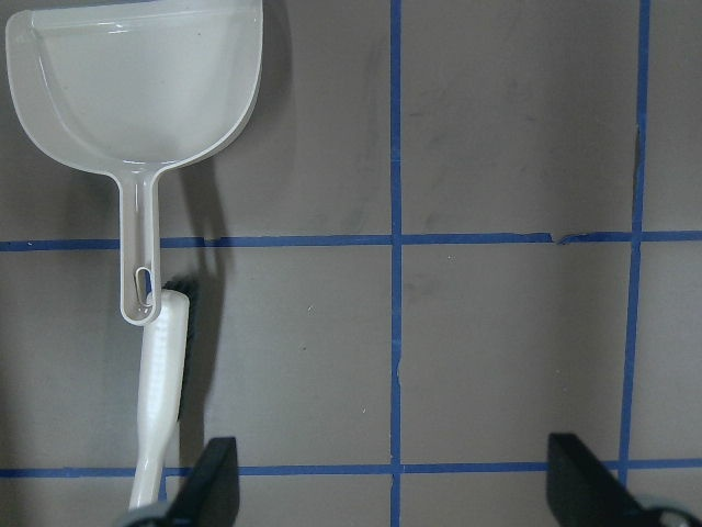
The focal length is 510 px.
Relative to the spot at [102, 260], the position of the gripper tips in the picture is lower.
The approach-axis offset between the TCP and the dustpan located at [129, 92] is 13.3 inches.
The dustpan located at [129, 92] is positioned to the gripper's left.
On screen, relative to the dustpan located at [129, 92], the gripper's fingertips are lower.
